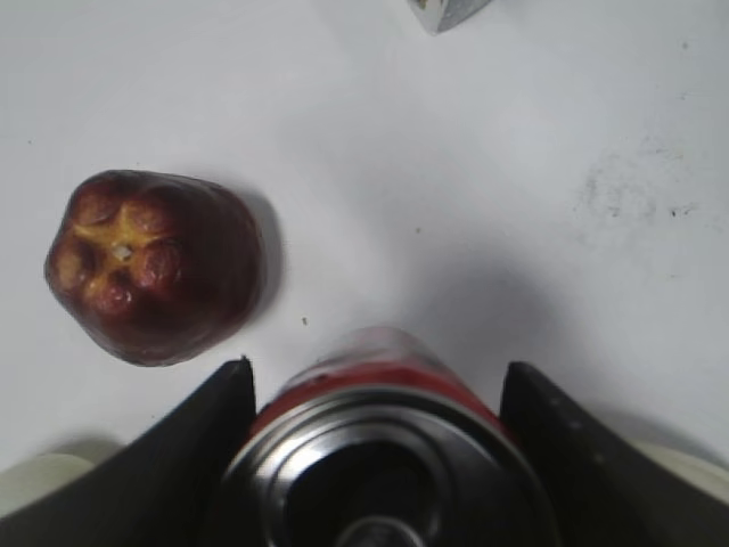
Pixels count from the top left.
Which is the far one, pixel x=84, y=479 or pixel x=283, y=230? pixel x=283, y=230
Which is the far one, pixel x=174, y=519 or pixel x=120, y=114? pixel x=120, y=114
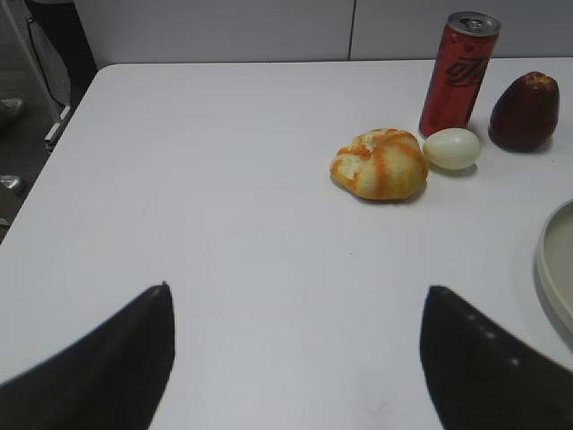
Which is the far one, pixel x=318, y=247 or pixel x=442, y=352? pixel x=318, y=247
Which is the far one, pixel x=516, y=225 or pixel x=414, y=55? pixel x=414, y=55
